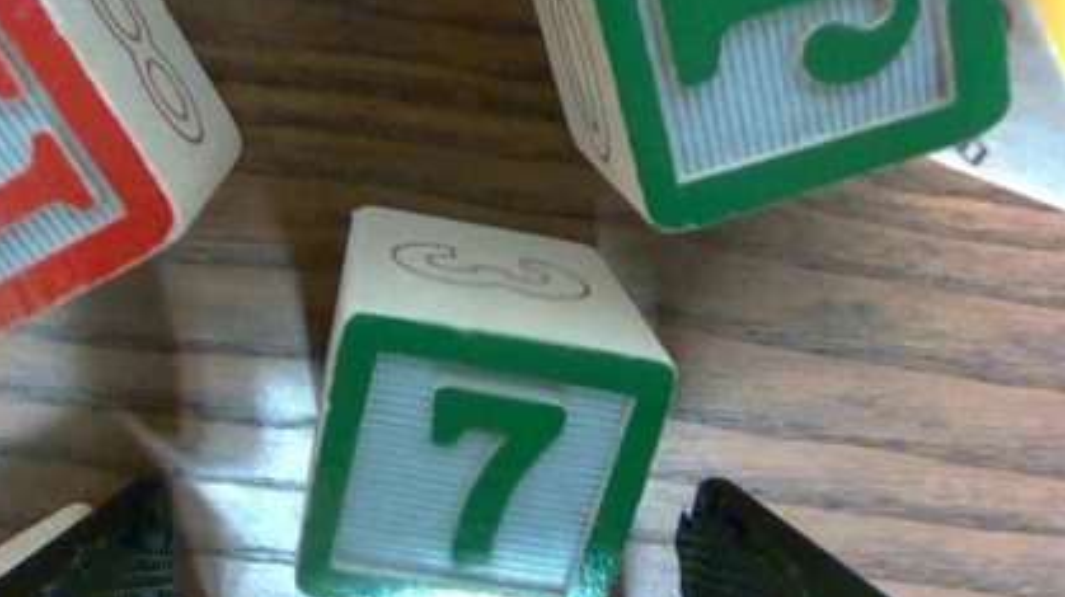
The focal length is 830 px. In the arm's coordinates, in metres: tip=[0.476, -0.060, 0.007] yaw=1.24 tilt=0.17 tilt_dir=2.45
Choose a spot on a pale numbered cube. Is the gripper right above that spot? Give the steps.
Pale numbered cube: at (499, 362)
Going straight down, the gripper lands at: (414, 527)
Offset right in the picture ~ 0.006 m
Offset up in the picture ~ 0.029 m
Picture right, in the arm's axes = (cos(yaw), sin(yaw)) = (cos(1.24), sin(1.24)) = (0.325, 0.946)
Picture up, in the arm's axes = (-sin(yaw), cos(yaw)) = (-0.946, 0.325)
Move = offset right * picture right + offset up * picture up = 0.006 * (0.325, 0.946) + 0.029 * (-0.946, 0.325) = (-0.025, 0.015) m
Goal = tip + move = (0.476, -0.060) + (-0.025, 0.015) = (0.451, -0.045) m
Length of the move = sqrt((-0.025)**2 + 0.015**2) = 0.029 m
Lined up (within 0.02 m)? 0.029 >= 0.02, so no
